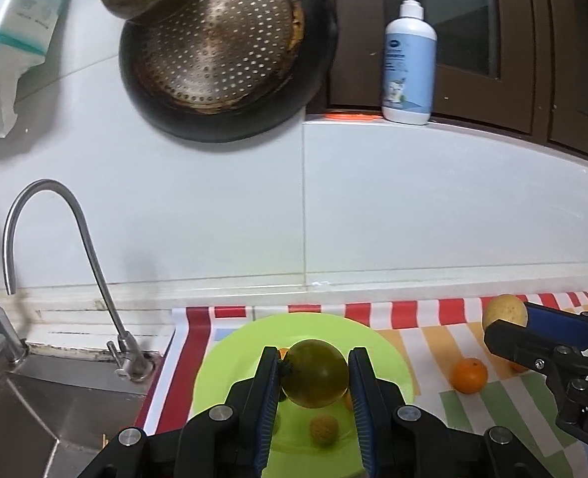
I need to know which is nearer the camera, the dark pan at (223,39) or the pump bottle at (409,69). Closer: the dark pan
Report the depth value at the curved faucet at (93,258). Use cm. Maybe 26 cm.
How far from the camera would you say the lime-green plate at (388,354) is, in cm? Roughly 31 cm from the viewpoint.
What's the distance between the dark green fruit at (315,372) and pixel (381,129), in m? 0.28 m or so.
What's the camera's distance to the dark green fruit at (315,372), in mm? Estimated at 105 mm.
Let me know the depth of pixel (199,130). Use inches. 11 in, roughly.
